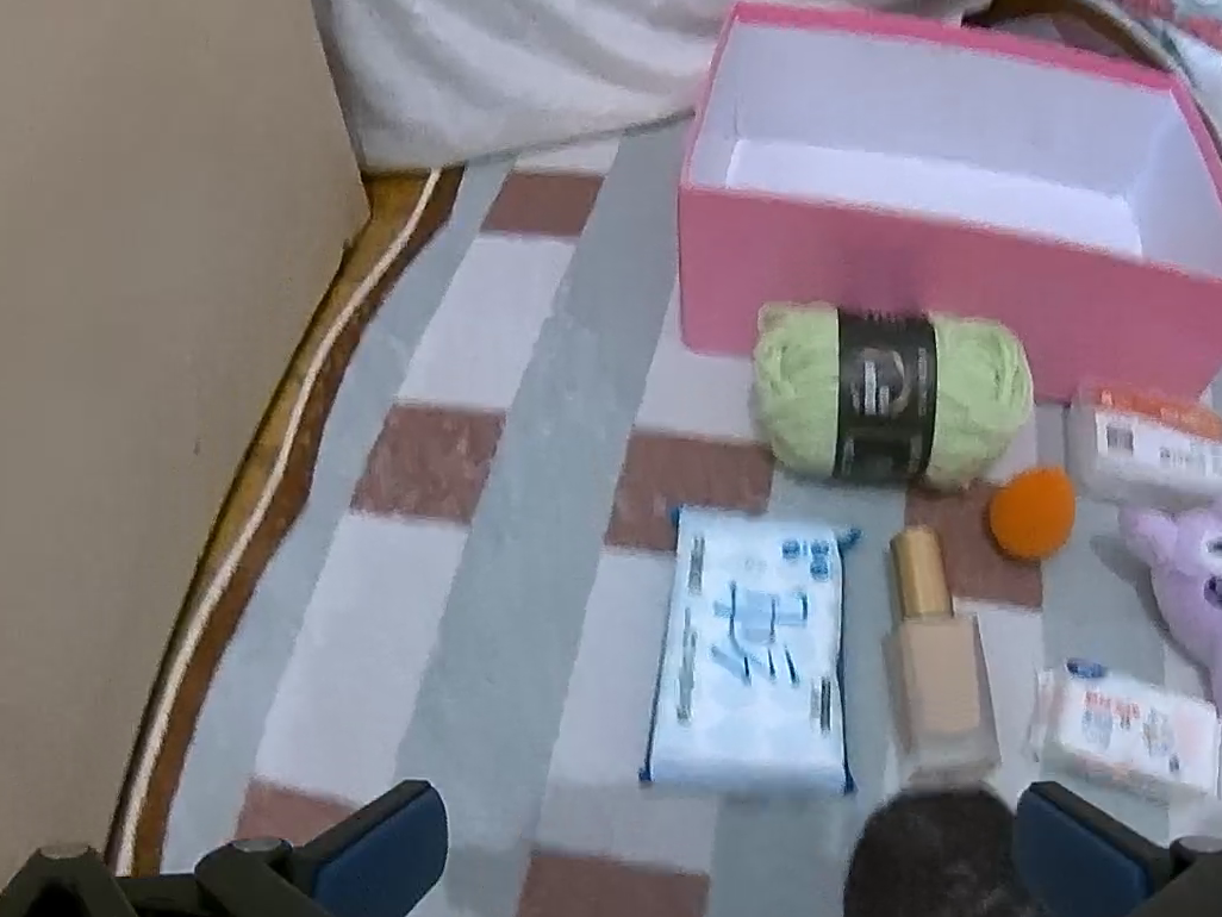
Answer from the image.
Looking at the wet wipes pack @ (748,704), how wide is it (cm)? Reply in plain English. Probably around 7.1 centimeters.
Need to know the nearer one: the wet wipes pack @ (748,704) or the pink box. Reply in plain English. Going with the wet wipes pack.
